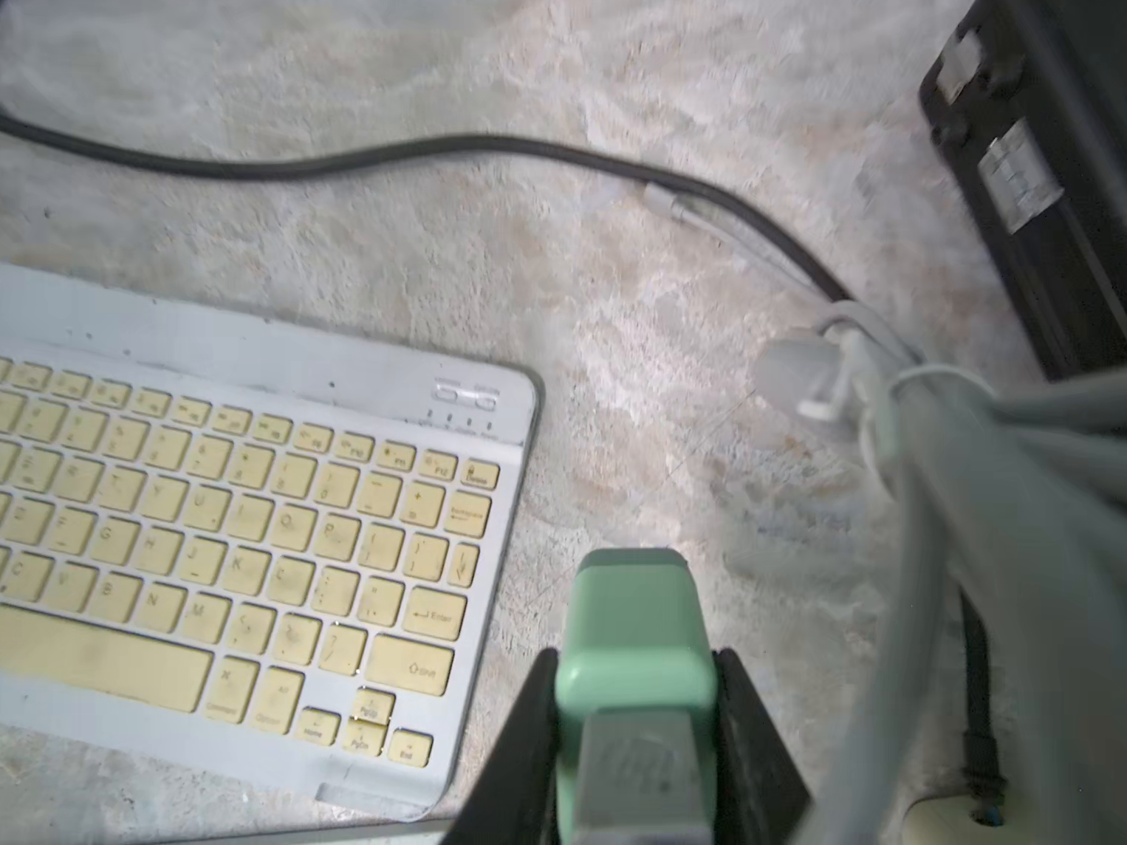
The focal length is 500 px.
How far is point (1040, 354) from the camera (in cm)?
20.5
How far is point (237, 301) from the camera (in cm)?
21.5
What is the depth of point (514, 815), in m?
0.06
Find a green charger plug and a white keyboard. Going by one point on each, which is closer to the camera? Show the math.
Green charger plug: pixel (637, 676), depth ≈ 7.7 cm
White keyboard: pixel (209, 498), depth ≈ 19.3 cm
Comparison: 7.7 < 19.3
Closer: green charger plug
